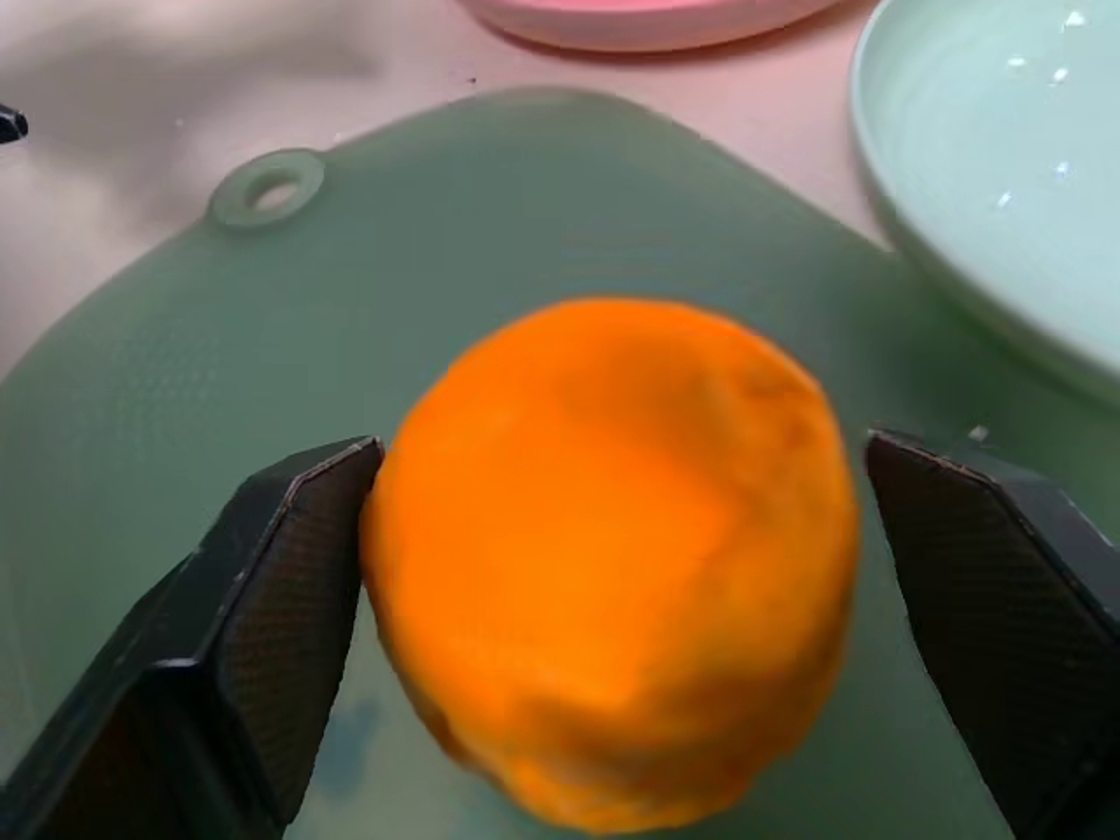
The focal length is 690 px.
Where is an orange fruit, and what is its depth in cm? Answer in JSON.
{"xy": [608, 517], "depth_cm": 7.2}
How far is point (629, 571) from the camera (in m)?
0.068
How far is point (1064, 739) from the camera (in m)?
0.060
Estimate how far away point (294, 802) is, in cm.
6.7
